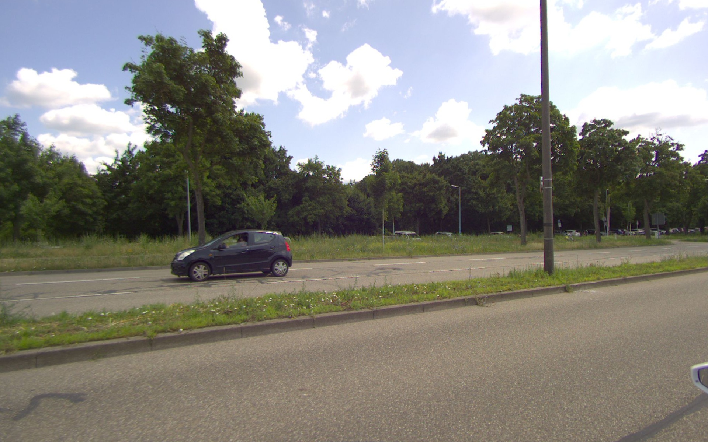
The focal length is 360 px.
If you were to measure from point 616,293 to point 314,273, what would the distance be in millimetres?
7984

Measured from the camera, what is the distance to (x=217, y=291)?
26.9 ft

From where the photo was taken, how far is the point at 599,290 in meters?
8.26

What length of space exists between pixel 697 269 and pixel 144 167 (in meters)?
37.0

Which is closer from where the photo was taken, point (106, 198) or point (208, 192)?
point (208, 192)

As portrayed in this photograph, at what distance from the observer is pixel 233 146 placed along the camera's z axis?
626 inches

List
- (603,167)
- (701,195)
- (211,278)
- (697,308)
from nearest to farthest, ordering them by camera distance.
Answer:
(697,308), (211,278), (603,167), (701,195)

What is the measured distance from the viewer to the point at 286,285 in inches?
358

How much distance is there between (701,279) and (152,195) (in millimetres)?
37348

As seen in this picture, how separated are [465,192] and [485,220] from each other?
10.4 meters

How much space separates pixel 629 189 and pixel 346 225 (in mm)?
35021

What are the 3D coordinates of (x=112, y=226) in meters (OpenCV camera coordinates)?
(-24.29, 0.27, 36.13)

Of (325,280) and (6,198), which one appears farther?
(6,198)

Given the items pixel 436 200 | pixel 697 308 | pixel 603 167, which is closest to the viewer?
pixel 697 308

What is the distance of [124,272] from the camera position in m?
13.0

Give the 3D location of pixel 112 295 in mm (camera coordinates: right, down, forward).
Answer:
(-5274, 1495, 7831)

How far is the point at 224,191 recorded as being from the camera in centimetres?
3635

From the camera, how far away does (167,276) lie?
37.3ft

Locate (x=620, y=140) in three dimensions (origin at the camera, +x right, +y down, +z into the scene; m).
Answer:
(24.56, -7.45, 33.83)

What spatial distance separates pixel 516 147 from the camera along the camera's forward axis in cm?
2860

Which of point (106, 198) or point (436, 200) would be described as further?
point (436, 200)

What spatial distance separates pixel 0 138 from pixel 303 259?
29.3 m

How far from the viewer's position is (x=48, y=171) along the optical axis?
27665mm
